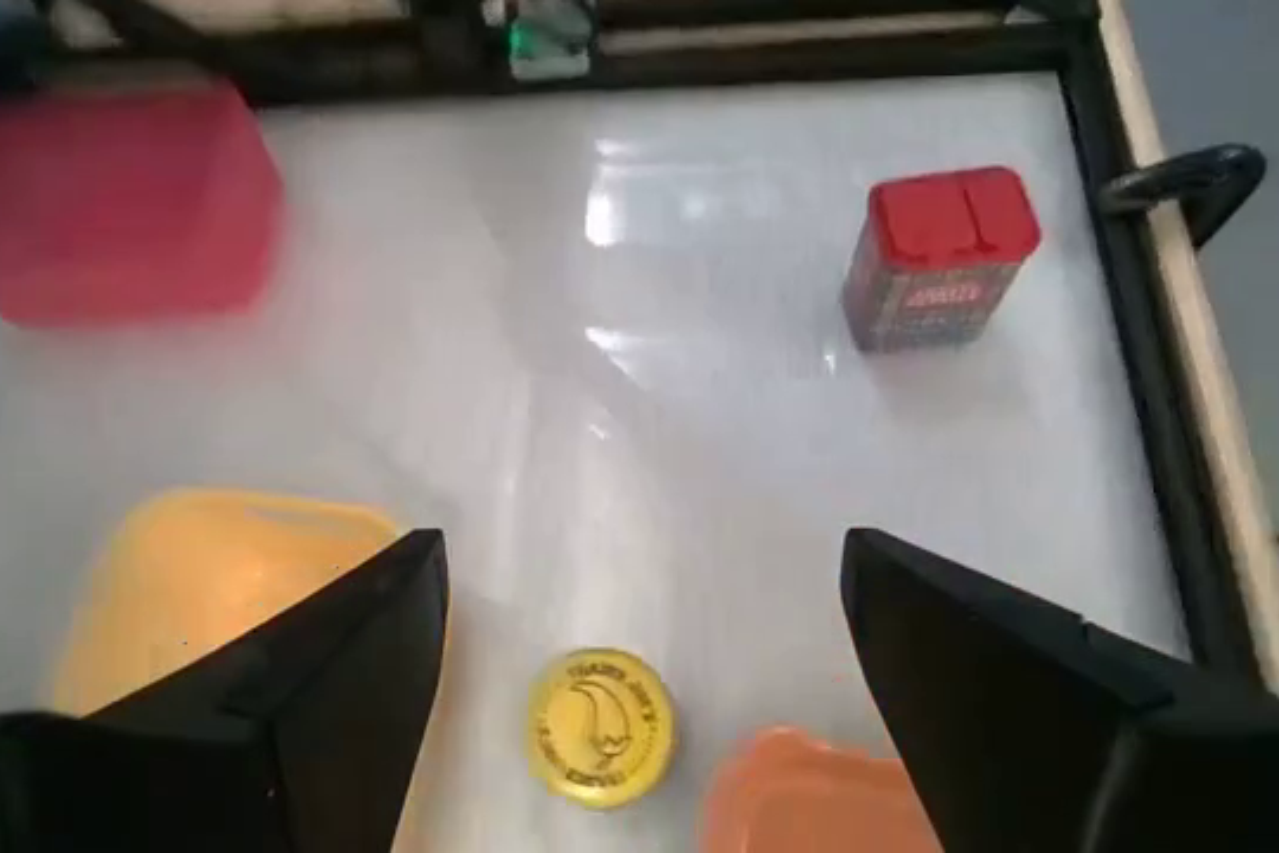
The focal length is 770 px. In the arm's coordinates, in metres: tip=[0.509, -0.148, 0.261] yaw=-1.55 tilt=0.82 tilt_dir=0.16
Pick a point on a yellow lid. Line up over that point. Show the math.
Yellow lid: at (602, 721)
Spot straight below the gripper: (686, 723)
Error right in the image ≈ -0.027 m
Error up in the image ≈ -0.007 m
Image right, in the arm's axes = (cos(yaw), sin(yaw)) = (cos(-1.55), sin(-1.55)) = (0.021, -1.000)
Image up, in the arm's axes = (-sin(yaw), cos(yaw)) = (1.000, 0.021)
Move = error right × image right + error up × image up = -0.027 × (0.021, -1.000) + (-0.007) × (1.000, 0.021) = (-0.008, 0.027) m
Target = tip + move = (0.509, -0.148) + (-0.008, 0.027) = (0.501, -0.121) m
Length of the move = √((-0.008)² + 0.027²) = 0.028 m
Lined up already (within 0.02 m)? 0.028 ≥ 0.02, so no
